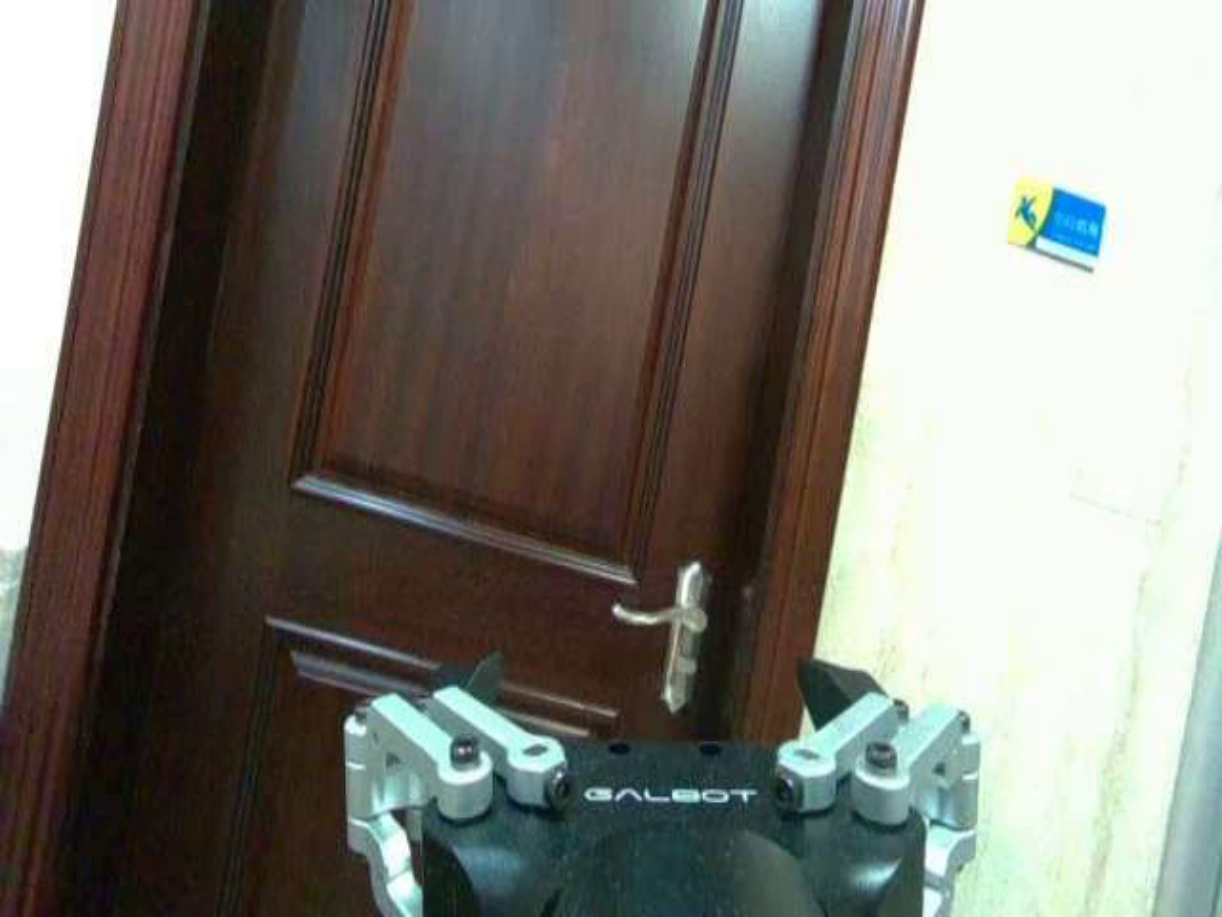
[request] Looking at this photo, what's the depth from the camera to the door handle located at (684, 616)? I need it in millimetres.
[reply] Maybe 744mm.
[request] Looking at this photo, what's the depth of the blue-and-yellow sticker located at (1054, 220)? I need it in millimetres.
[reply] Maybe 720mm.
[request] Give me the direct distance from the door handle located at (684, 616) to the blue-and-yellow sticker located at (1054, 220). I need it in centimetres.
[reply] Estimated: 55.3cm.
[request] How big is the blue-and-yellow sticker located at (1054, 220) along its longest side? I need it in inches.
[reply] 4.3in end to end.
